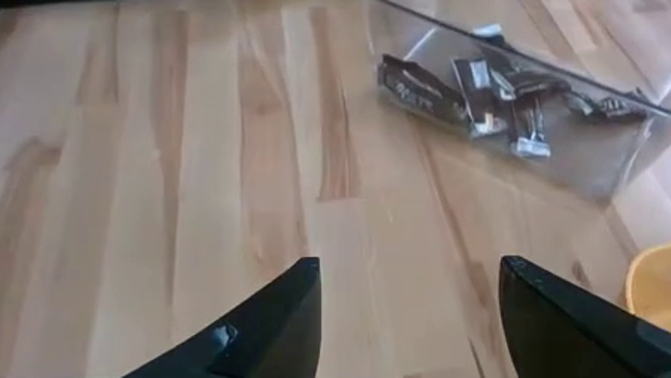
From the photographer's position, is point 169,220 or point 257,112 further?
point 257,112

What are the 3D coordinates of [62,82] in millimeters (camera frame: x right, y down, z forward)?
(-232, -90, 437)

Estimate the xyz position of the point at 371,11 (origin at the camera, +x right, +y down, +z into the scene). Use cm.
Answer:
(2.6, -12.7, 34.9)

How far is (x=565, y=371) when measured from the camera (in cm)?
7.9

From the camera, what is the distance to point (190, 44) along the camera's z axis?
0.46 meters

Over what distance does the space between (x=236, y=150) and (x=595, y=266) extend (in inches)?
10.59

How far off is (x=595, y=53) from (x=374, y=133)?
230 millimetres

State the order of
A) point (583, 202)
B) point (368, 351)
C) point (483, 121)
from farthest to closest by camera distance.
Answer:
1. point (483, 121)
2. point (583, 202)
3. point (368, 351)

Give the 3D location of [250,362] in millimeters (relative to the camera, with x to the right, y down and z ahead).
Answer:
(-11, 22, 63)

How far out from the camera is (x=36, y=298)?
31.6cm

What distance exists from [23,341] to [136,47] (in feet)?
0.90

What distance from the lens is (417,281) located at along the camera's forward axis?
30.8 centimetres

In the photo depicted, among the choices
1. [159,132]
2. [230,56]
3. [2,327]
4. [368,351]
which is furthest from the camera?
[230,56]

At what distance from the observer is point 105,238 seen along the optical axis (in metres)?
0.34

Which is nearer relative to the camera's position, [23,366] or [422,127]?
[23,366]

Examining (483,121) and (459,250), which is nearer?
(459,250)

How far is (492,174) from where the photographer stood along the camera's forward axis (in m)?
0.35

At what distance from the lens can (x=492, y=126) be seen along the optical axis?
1.200 ft

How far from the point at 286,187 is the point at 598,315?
29.4 cm

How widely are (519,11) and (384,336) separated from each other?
359 millimetres

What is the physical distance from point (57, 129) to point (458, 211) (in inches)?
12.53

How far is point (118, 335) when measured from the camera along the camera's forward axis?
298 mm

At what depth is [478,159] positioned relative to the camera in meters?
0.36
